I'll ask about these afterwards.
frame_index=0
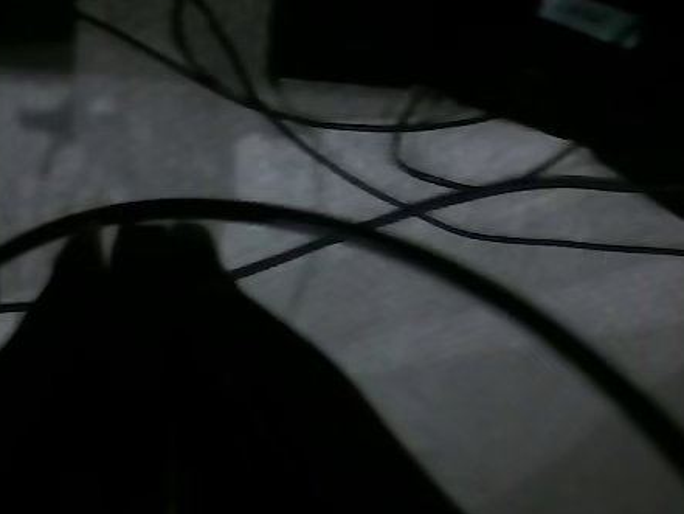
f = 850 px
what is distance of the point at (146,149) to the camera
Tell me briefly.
The point at (146,149) sits about 63.2 cm away.
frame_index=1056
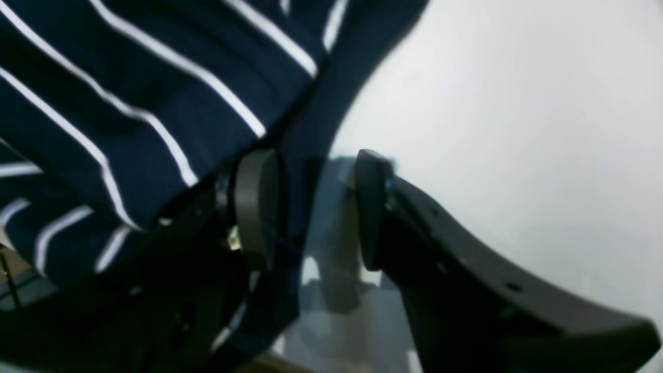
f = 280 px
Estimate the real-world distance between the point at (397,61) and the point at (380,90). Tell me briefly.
Around 1.4 cm.
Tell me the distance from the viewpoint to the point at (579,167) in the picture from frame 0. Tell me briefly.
68.2 cm, roughly.
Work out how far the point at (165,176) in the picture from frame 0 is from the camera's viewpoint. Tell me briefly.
I'd say 64.6 cm.
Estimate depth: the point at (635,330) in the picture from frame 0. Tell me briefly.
It's roughly 78.8 cm from the lens.
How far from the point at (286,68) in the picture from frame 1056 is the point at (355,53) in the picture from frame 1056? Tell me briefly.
roughly 3.2 cm
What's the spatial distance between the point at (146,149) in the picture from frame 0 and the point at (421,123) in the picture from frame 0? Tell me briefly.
The distance is about 20.2 cm.
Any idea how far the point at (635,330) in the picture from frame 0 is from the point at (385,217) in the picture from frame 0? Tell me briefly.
About 25.9 cm.
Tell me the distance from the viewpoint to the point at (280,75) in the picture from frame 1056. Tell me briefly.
Roughly 12.5 cm from the viewpoint.
